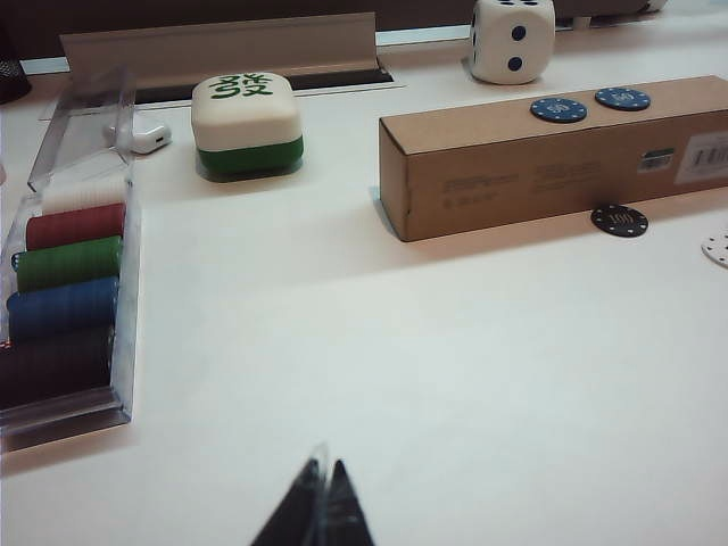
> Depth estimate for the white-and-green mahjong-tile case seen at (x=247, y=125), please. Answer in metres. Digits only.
0.408
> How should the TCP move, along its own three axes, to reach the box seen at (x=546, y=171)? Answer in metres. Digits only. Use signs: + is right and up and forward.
[0.127, -0.033, 0.288]
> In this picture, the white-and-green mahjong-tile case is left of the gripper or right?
left
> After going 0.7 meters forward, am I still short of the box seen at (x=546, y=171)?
No.
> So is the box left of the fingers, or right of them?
right
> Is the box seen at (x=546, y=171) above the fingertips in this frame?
Yes.
